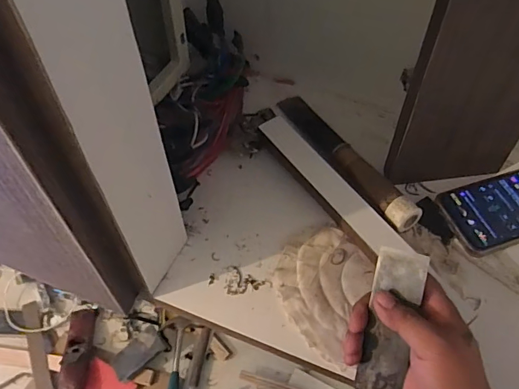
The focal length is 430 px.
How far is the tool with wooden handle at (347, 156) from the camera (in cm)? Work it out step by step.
Opposite edges: (282, 99), (414, 225)
True span ≈ 22.1 cm
Span in pixels = sqrt((414 - 282)^2 + (225 - 99)^2) = 182 px
Distance from the camera = focal length * true span / span in pixels = 430 * 22.1 / 182 = 52.2 cm
